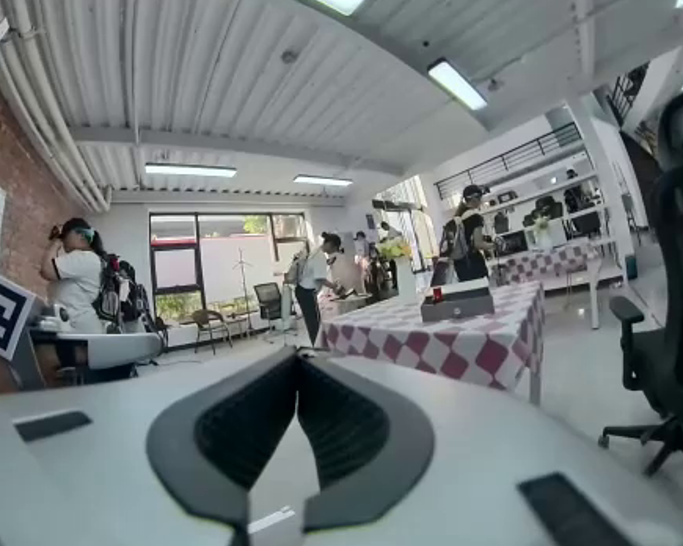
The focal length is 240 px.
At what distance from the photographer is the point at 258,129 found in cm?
252.4

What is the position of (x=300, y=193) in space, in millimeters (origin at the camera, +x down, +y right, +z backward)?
(-1763, -885, -5023)

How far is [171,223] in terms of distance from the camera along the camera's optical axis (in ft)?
12.556

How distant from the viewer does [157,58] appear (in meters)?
1.061

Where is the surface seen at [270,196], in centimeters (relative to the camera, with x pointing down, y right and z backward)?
(-165.8, -153.0, -483.7)

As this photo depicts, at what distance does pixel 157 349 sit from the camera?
20.2 centimetres

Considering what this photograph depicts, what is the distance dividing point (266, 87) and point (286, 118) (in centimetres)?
62.5

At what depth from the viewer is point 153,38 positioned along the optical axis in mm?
874

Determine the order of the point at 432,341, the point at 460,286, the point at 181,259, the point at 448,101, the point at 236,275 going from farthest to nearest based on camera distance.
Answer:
1. the point at 236,275
2. the point at 181,259
3. the point at 448,101
4. the point at 460,286
5. the point at 432,341

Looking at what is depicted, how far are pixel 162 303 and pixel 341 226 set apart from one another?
164.66 inches

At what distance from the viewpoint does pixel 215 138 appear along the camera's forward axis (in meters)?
2.385

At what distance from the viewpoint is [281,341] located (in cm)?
380.9

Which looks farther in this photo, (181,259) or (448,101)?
(181,259)

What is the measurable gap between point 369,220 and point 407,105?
3.335 metres

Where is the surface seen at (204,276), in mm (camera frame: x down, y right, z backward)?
(155, -2658, -4203)

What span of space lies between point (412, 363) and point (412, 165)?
4908mm

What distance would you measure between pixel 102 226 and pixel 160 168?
7.017 feet

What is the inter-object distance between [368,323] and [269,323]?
154.53 inches

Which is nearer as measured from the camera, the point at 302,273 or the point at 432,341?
the point at 432,341

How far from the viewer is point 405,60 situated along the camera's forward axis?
171.7 centimetres

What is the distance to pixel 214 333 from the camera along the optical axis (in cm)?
387.2

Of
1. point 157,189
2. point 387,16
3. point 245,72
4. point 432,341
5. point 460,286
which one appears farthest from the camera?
point 157,189

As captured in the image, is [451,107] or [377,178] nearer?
[451,107]
